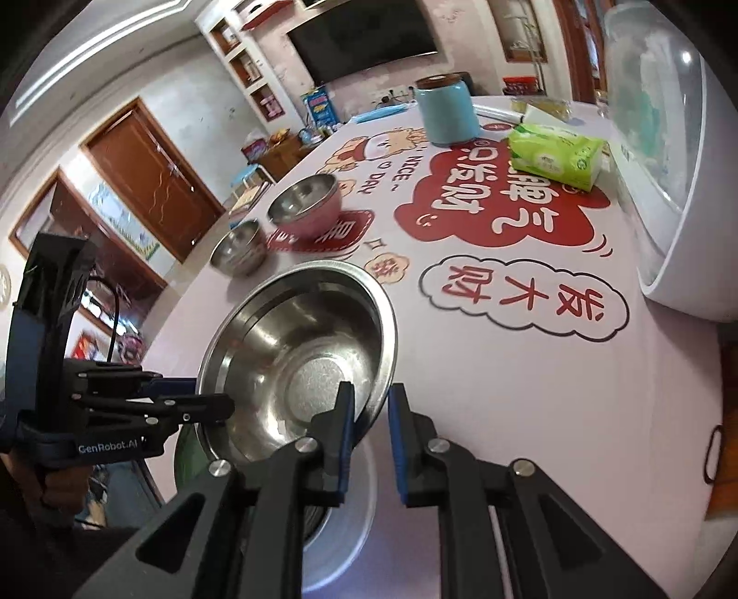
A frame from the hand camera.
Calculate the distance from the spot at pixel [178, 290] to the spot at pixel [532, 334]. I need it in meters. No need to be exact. 3.10 metres.
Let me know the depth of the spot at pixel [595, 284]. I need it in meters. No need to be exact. 0.21 metres.
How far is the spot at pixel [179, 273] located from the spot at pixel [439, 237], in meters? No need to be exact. 3.34 metres.
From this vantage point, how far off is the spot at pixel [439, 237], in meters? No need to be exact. 0.33 metres.
